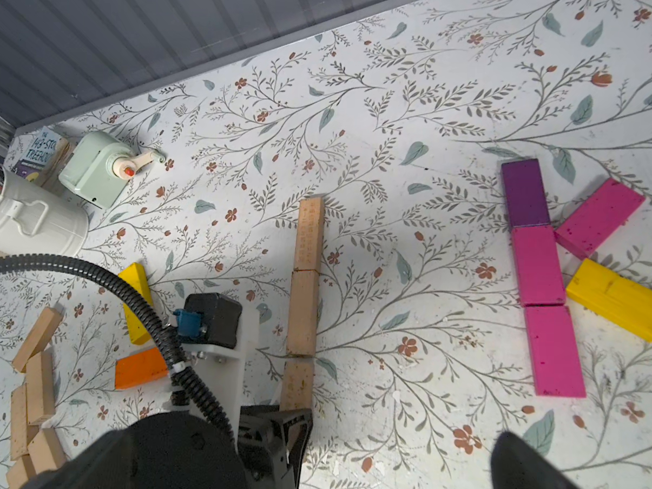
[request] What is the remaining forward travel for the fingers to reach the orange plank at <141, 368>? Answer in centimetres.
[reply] 23
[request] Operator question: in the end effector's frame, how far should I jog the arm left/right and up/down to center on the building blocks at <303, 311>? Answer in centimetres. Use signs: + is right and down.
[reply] [-1, 12]
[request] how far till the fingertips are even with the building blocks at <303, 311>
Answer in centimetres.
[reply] 22
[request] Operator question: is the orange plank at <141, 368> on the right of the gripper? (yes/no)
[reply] No
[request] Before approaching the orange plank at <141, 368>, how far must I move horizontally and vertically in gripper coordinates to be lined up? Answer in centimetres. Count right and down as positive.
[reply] [-19, 20]
